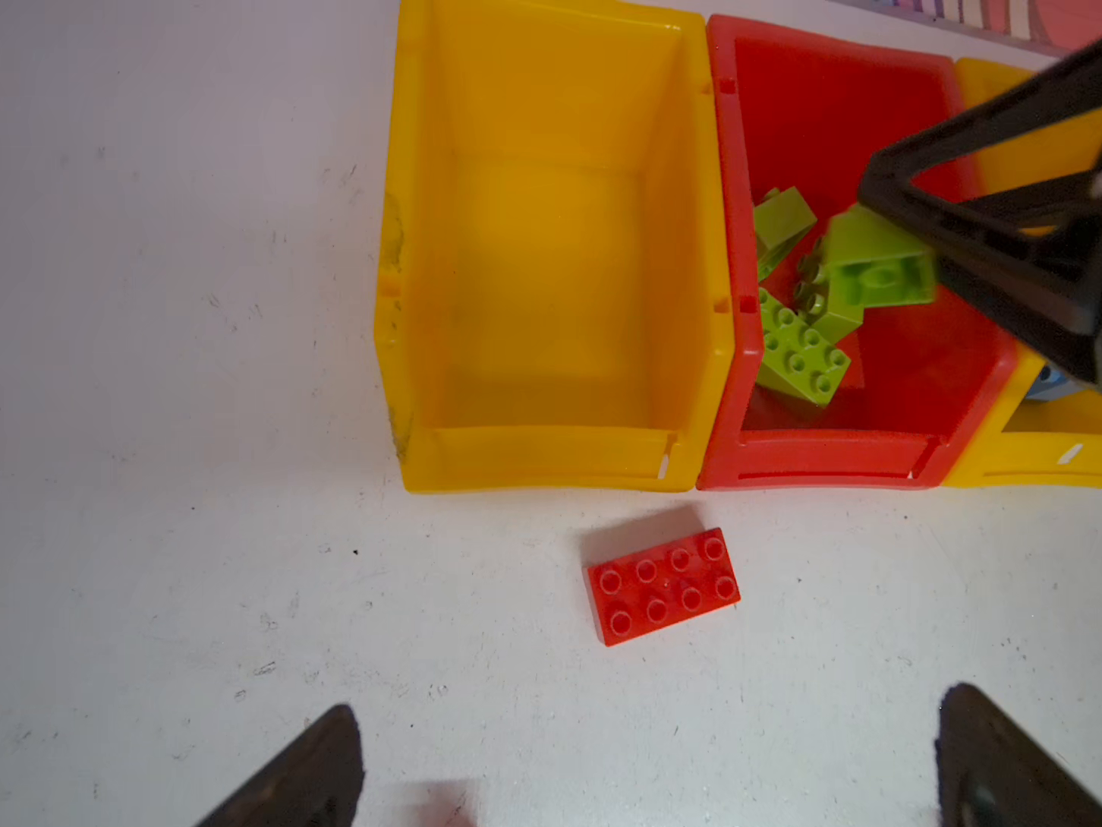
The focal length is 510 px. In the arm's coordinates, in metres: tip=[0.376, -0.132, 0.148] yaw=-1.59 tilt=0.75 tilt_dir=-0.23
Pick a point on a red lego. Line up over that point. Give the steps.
Red lego: pixel (666, 583)
Going straight down, the gripper lands at: (541, 657)
Offset right in the picture ≈ 0.052 m
Offset up in the picture ≈ 0.030 m
Picture right, in the arm's axes = (cos(yaw), sin(yaw)) = (cos(-1.59), sin(-1.59)) = (-0.019, -1.000)
Picture up, in the arm's axes = (-sin(yaw), cos(yaw)) = (1.000, -0.019)
Move = offset right × picture right + offset up × picture up = 0.052 × (-0.019, -1.000) + 0.030 × (1.000, -0.019) = (0.029, -0.053) m
Goal = tip + move = (0.376, -0.132) + (0.029, -0.053) = (0.405, -0.185) m
Length of the move = √(0.029² + (-0.053)²) = 0.060 m
Lined up to begin with (within 0.02 m)? 0.060 ≥ 0.02, so no
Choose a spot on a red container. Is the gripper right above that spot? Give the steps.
Red container: pixel (818, 99)
Going straight down, the gripper lands at: (541, 657)
Offset right in the picture ≈ 0.118 m
Offset up in the picture ≈ 0.235 m
Picture right, in the arm's axes = (cos(yaw), sin(yaw)) = (cos(-1.59), sin(-1.59)) = (-0.019, -1.000)
Picture up, in the arm's axes = (-sin(yaw), cos(yaw)) = (1.000, -0.019)
Move = offset right × picture right + offset up × picture up = 0.118 × (-0.019, -1.000) + 0.235 × (1.000, -0.019) = (0.233, -0.122) m
Goal = tip + move = (0.376, -0.132) + (0.233, -0.122) = (0.609, -0.254) m
Length of the move = √(0.233² + (-0.122)²) = 0.263 m
Lined up (within 0.02 m)? 0.263 ≥ 0.02, so no
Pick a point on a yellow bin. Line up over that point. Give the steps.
Yellow bin: pixel (555, 333)
Going straight down, the gripper lands at: (541, 657)
Offset right in the picture ≈ 0.002 m
Offset up in the picture ≈ 0.142 m
Picture right, in the arm's axes = (cos(yaw), sin(yaw)) = (cos(-1.59), sin(-1.59)) = (-0.019, -1.000)
Picture up, in the arm's axes = (-sin(yaw), cos(yaw)) = (1.000, -0.019)
Move = offset right × picture right + offset up × picture up = 0.002 × (-0.019, -1.000) + 0.142 × (1.000, -0.019) = (0.142, -0.005) m
Goal = tip + move = (0.376, -0.132) + (0.142, -0.005) = (0.518, -0.137) m
Length of the move = √(0.142² + (-0.005)²) = 0.142 m
Lined up to begin with (within 0.02 m)? 0.142 ≥ 0.02, so no
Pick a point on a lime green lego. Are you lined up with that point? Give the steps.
Lime green lego: pixel (803, 365)
Going straight down, the gripper lands at: (541, 657)
Offset right in the picture ≈ 0.121 m
Offset up in the picture ≈ 0.125 m
Picture right, in the arm's axes = (cos(yaw), sin(yaw)) = (cos(-1.59), sin(-1.59)) = (-0.019, -1.000)
Picture up, in the arm's axes = (-sin(yaw), cos(yaw)) = (1.000, -0.019)
Move = offset right × picture right + offset up × picture up = 0.121 × (-0.019, -1.000) + 0.125 × (1.000, -0.019) = (0.123, -0.123) m
Goal = tip + move = (0.376, -0.132) + (0.123, -0.123) = (0.499, -0.255) m
Length of the move = √(0.123² + (-0.123)²) = 0.174 m
Lined up (within 0.02 m)? 0.174 ≥ 0.02, so no
